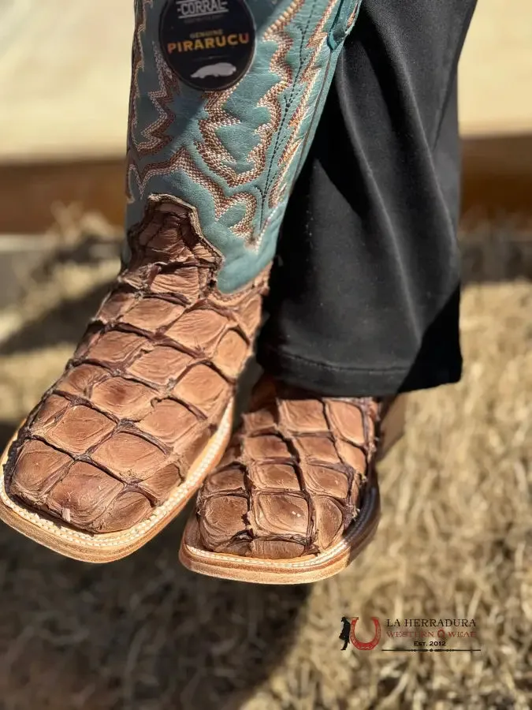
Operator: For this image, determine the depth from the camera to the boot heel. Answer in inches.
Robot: 26.9
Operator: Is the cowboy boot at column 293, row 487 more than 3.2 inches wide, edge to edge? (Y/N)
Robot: Y
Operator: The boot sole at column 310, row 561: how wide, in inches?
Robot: 3.4
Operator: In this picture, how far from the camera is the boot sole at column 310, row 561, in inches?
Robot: 22.3
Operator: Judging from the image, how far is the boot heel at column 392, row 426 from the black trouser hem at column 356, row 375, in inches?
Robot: 3.5
